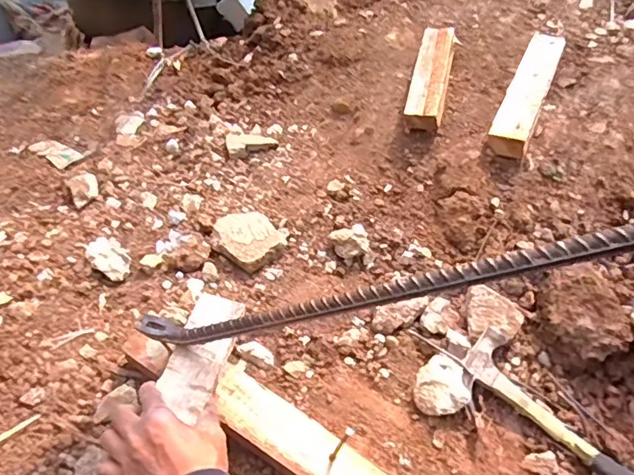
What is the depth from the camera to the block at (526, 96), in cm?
88.0
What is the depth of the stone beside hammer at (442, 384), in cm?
65.2
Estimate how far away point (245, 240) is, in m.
0.758
